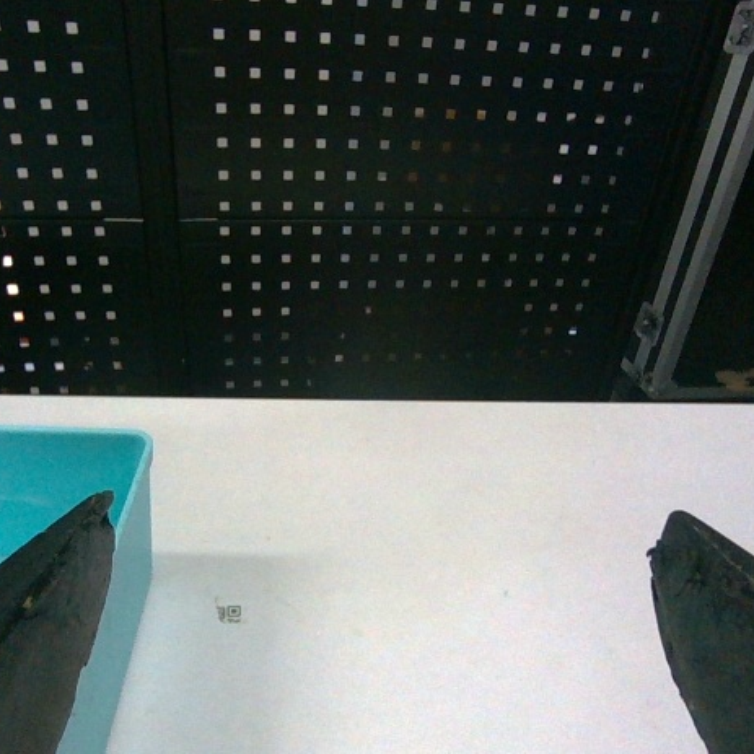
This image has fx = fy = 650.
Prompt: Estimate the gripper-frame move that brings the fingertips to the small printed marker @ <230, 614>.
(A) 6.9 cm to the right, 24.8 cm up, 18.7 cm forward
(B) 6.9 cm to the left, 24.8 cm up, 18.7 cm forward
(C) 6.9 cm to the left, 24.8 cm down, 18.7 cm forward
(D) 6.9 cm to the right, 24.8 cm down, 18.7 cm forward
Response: (C)

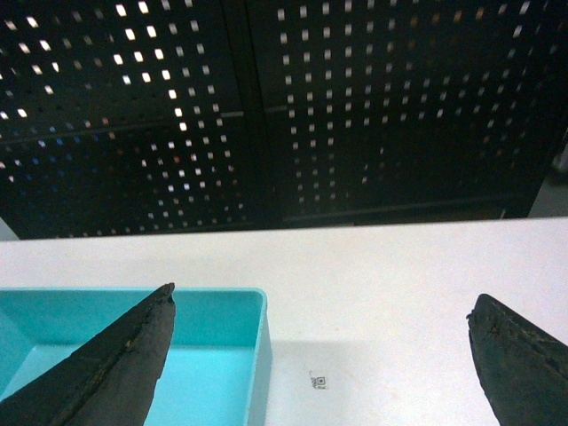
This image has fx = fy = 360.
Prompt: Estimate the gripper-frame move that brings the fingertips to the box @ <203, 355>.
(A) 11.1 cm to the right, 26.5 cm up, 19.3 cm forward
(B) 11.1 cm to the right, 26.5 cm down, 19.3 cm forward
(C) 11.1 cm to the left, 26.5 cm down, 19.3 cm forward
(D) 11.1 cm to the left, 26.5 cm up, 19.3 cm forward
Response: (C)

